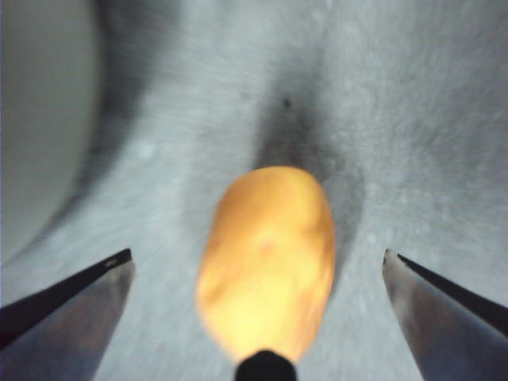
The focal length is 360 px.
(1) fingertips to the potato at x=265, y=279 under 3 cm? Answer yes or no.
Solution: yes
